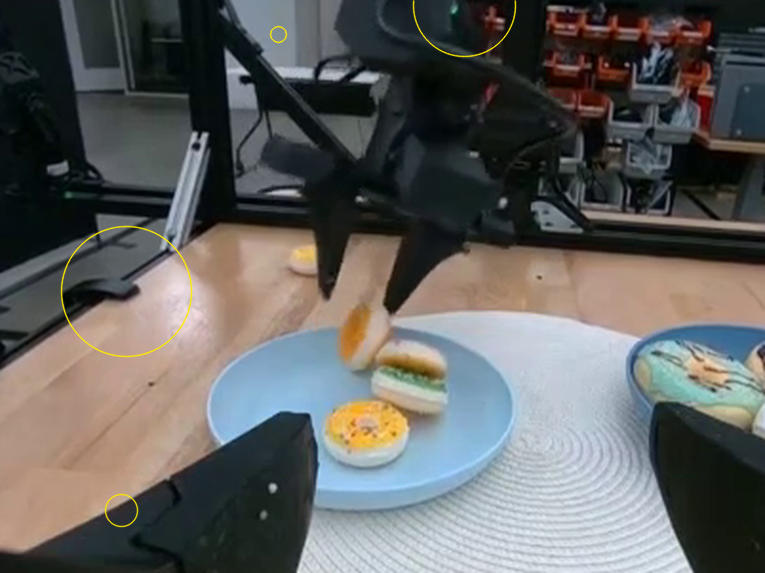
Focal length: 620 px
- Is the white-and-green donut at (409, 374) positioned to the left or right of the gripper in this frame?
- Left for the white-and-green donut at (409, 374).
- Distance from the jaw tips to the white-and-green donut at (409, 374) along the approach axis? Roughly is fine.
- 248 millimeters.
